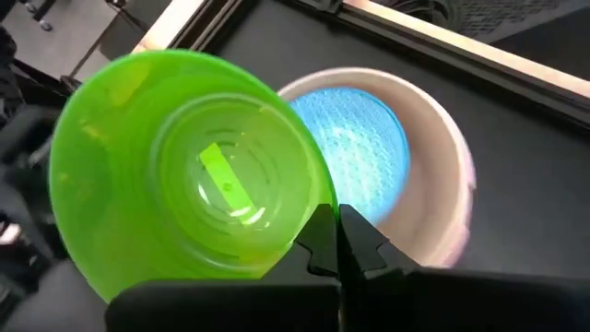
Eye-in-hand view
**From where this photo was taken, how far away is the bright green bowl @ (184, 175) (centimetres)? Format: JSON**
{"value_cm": 15.1}

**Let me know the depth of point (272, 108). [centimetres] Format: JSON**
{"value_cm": 12.7}

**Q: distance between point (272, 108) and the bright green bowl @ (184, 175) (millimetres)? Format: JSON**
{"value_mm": 59}

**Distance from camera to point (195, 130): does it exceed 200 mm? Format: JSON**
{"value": false}

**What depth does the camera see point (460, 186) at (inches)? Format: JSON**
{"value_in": 7.8}

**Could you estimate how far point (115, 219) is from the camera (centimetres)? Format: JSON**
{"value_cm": 14.0}

